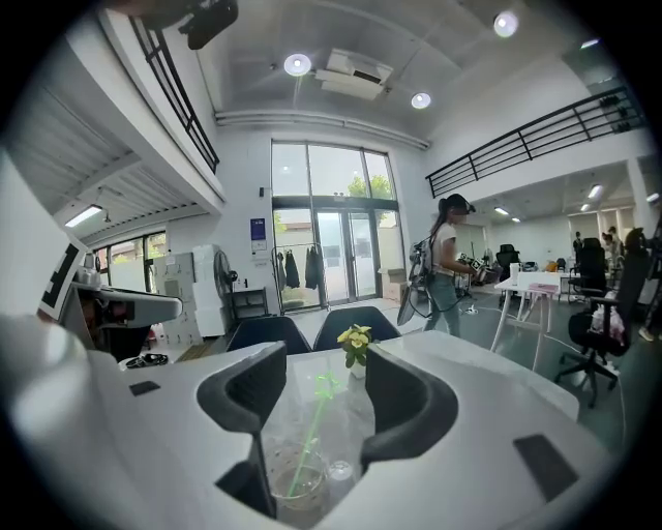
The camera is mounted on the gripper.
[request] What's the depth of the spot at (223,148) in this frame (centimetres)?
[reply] Its depth is about 265.1 centimetres.
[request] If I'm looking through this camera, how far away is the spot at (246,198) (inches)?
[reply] Somewhere near 112.9 inches.
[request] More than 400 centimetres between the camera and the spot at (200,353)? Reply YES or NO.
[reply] NO
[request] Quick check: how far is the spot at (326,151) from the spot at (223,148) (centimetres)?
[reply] Roughly 256.2 centimetres.
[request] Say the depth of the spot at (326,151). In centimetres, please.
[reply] About 363.2 centimetres.
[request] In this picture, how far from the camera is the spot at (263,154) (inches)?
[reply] It's roughly 115.9 inches from the lens.
